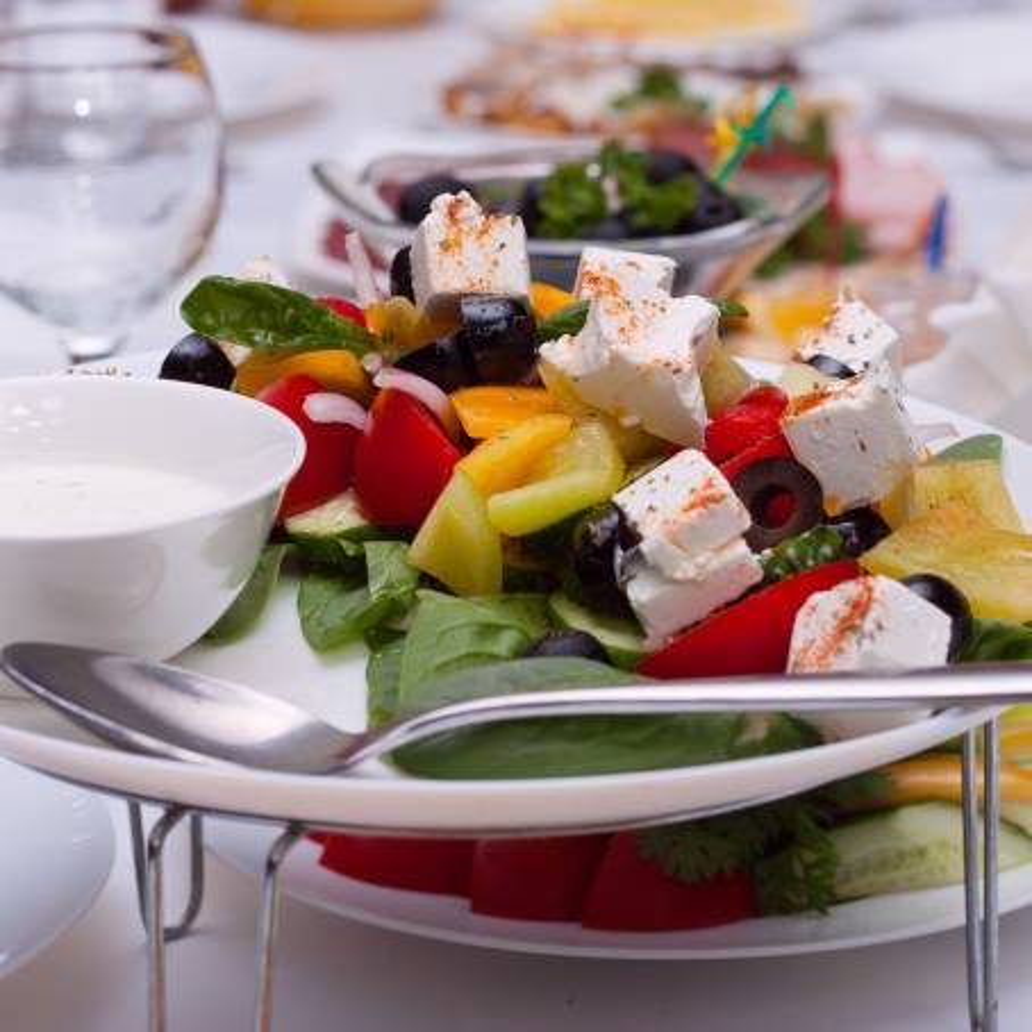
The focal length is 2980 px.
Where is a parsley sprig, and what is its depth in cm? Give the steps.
Location: (767, 846)
Edges: (646, 858), (883, 792)
Size in the image = √((883 − 646)² + (858 − 792)²) = 246 px
Actual size ≈ 6.3 cm
Depth = focal length × actual size / size in the image = 2980 × 6.3 / 246 = 76.3 cm
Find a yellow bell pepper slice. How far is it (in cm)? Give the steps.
Location: (305, 364)
Edges: (237, 369), (367, 376)
Size in the image = √((367 − 237)² + (376 − 369)²) = 130 px
Actual size ≈ 3.9 cm
Depth = focal length × actual size / size in the image = 2980 × 3.9 / 130 = 89.4 cm
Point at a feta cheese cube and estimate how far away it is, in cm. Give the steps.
Location: (642, 360)
Edges: (585, 326), (703, 398)
Size in the image = √((703 − 585)² + (398 − 326)²) = 138 px
Actual size ≈ 3.8 cm
Depth = focal length × actual size / size in the image = 2980 × 3.8 / 138 = 82.1 cm
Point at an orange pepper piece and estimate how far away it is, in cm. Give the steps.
Location: (498, 408)
Edges: (458, 412), (555, 401)
Size in the image = √((555 − 458)² + (412 − 401)²) = 98 px
Actual size ≈ 2.8 cm
Depth = focal length × actual size / size in the image = 2980 × 2.8 / 98 = 85.1 cm
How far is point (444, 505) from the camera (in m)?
0.817
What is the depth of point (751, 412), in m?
0.854
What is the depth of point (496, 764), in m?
0.711
